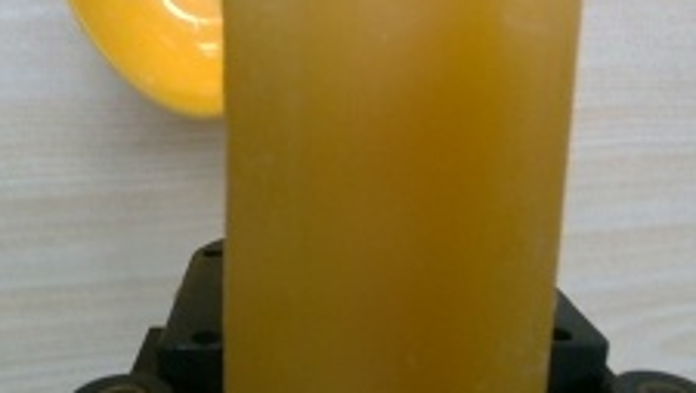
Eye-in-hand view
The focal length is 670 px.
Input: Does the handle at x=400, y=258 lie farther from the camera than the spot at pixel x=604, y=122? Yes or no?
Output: No
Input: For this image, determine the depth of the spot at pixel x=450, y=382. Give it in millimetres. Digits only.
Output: 62
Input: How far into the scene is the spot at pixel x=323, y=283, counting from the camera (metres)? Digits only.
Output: 0.060
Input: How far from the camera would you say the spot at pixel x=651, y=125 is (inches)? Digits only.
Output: 9.6
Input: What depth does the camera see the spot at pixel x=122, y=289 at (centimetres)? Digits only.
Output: 20.7
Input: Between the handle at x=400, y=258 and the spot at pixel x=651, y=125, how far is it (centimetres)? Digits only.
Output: 21.1
